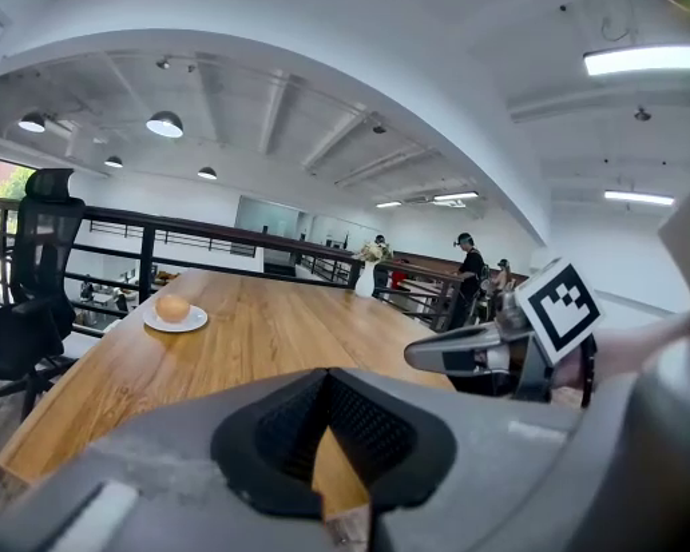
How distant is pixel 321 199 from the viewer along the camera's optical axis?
6368 mm

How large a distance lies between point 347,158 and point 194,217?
4.782 meters

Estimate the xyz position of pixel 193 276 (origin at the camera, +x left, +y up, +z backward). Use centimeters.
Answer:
(64.4, -0.7, -72.2)

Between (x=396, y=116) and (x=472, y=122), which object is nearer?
(x=396, y=116)

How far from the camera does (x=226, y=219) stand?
536.9 cm

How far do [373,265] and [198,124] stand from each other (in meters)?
5.913

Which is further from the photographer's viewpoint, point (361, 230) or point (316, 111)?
point (361, 230)

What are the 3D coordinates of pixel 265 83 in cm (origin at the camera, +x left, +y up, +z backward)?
(132.8, 348.4, -256.6)

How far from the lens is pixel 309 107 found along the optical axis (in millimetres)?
3241

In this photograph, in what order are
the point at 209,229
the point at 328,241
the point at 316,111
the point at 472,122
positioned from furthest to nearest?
the point at 328,241 → the point at 316,111 → the point at 472,122 → the point at 209,229

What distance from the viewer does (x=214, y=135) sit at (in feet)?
13.525

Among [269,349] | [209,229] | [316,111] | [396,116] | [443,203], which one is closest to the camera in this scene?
[269,349]

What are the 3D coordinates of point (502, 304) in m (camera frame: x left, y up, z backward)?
(-0.168, -0.031, -0.192)

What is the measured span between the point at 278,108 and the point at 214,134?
7.702ft

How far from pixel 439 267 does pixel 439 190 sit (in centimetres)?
216.1

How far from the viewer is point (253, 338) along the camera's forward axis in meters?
0.437

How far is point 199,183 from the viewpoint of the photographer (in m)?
4.800

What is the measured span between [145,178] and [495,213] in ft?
33.051

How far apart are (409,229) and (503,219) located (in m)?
2.739

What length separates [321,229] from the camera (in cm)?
624.4

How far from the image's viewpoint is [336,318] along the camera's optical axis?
0.720 meters

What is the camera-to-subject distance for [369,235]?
22.194ft

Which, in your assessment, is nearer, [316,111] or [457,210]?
[316,111]
